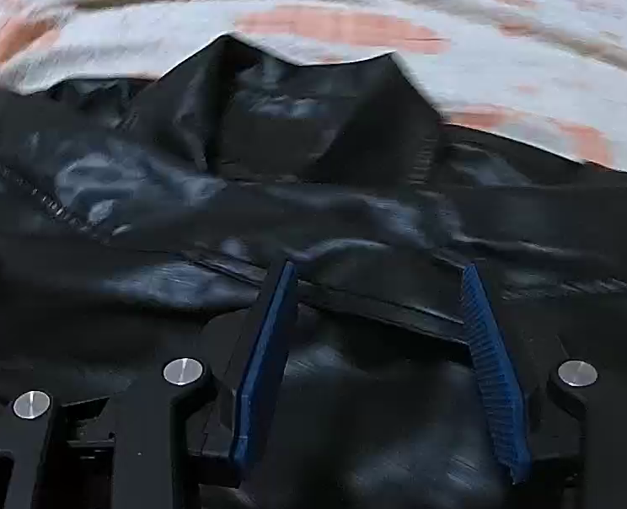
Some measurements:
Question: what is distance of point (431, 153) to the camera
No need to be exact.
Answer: 27 cm

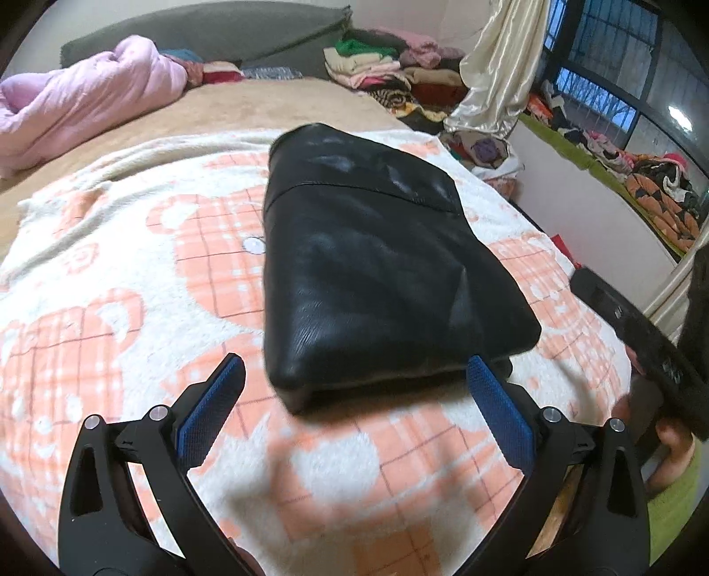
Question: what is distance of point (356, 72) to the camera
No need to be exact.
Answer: 123 cm

